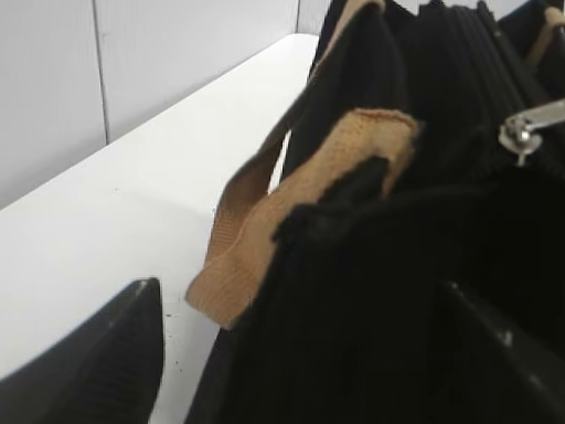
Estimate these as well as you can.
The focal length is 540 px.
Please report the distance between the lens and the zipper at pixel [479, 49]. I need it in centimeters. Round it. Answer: ~15 cm
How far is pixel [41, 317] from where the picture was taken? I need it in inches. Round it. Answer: ~10 in
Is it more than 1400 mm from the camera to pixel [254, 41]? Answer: no
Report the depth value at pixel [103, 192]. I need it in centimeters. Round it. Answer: ~35 cm
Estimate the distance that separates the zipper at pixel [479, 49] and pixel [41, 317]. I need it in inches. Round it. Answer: ~8 in
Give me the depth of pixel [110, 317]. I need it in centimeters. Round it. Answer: ~10 cm
